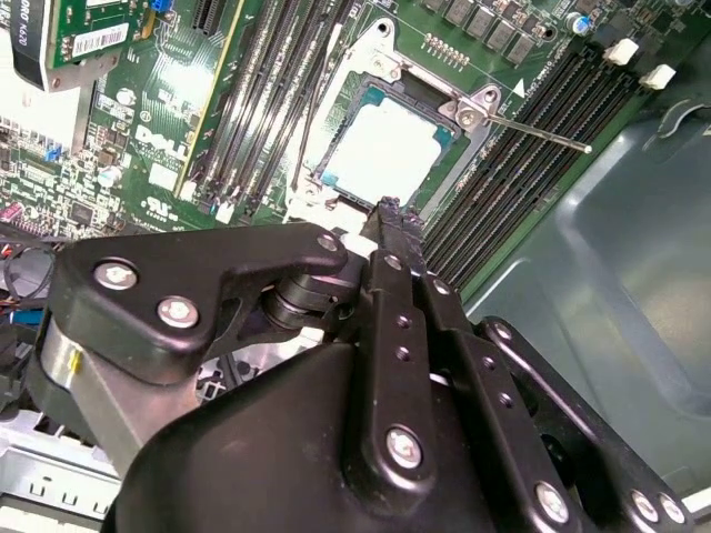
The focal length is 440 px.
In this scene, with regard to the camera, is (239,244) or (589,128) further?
(589,128)

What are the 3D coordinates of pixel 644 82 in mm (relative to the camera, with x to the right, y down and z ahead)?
(119, -74, 178)

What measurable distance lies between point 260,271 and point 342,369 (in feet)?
0.093

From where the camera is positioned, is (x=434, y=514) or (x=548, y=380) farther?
(x=548, y=380)

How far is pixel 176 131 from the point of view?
0.216 metres

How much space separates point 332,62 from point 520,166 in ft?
0.335

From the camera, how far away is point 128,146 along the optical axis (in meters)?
0.222

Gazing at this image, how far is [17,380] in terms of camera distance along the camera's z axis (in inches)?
8.48

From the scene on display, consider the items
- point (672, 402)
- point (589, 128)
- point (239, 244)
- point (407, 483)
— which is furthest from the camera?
point (589, 128)

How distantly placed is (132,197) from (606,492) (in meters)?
0.243

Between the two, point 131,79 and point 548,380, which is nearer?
point 548,380

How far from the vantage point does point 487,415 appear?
0.078 m

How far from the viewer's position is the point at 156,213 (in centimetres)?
24.4

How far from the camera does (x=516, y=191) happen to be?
0.730 ft

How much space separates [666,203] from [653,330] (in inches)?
2.09

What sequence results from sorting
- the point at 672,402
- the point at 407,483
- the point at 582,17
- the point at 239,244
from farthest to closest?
the point at 582,17
the point at 672,402
the point at 239,244
the point at 407,483

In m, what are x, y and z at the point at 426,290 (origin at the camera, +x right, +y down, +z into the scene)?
(0.020, 0.007, 0.120)

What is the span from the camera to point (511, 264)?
24.3cm

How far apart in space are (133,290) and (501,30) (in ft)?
0.573

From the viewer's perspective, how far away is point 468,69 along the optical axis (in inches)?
7.59

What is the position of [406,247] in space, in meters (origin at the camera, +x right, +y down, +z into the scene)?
(0.017, -0.005, 0.141)

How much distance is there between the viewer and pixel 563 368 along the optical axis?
7.05 inches

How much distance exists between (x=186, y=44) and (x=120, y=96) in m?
0.042
